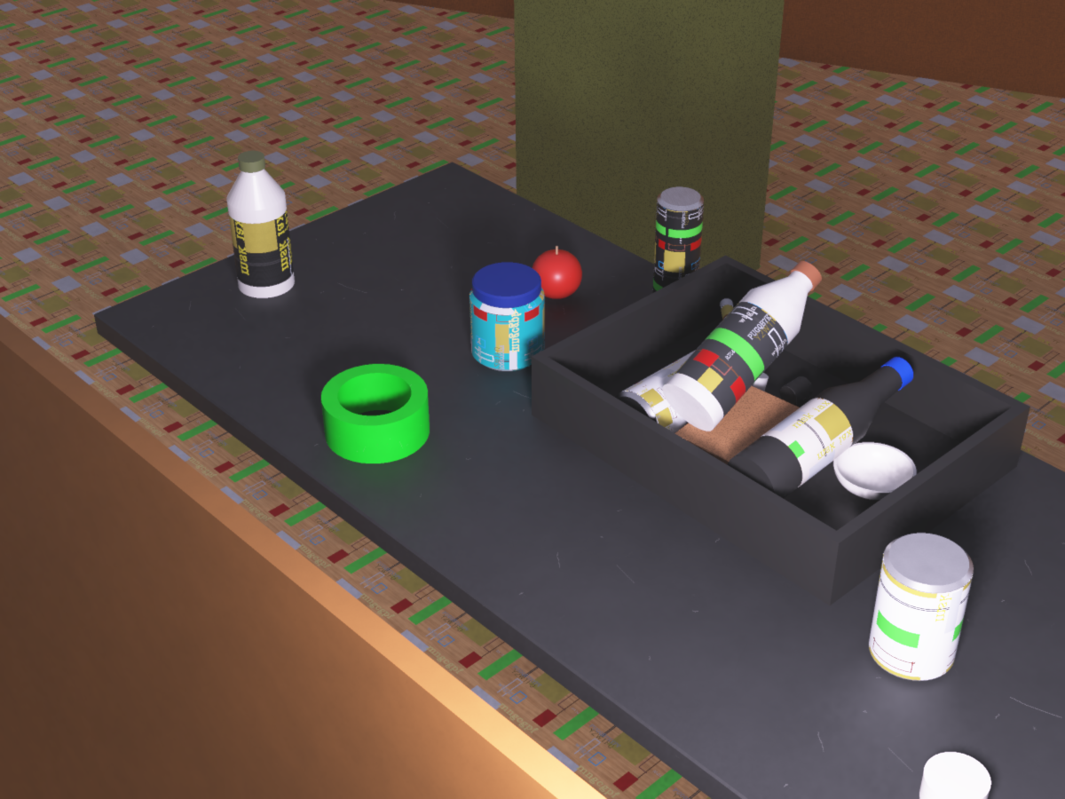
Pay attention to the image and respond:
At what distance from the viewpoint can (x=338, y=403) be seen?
1.604m

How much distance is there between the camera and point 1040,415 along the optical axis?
323.5 cm

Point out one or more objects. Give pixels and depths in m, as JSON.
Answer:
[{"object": "jar", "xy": [507, 316], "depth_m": 1.684}]

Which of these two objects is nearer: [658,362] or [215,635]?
[215,635]

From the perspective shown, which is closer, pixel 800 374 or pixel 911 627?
pixel 911 627

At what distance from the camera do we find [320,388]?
5.605ft

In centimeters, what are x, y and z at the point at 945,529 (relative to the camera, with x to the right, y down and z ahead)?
(39.8, 12.5, 151.3)

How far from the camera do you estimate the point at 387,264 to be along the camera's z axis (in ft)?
6.302

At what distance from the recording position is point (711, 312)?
1.797 metres

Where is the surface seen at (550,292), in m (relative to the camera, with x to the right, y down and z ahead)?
(0.021, -0.125, 1.829)

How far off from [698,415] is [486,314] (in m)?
0.277

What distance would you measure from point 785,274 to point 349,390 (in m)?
2.213

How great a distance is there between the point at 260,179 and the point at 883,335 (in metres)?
0.717

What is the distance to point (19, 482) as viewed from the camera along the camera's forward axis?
140.3cm

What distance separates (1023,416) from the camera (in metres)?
1.548

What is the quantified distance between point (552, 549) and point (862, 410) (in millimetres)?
331

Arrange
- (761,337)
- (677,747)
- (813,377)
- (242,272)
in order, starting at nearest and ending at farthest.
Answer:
(677,747) → (761,337) → (813,377) → (242,272)

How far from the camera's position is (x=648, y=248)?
349.7cm
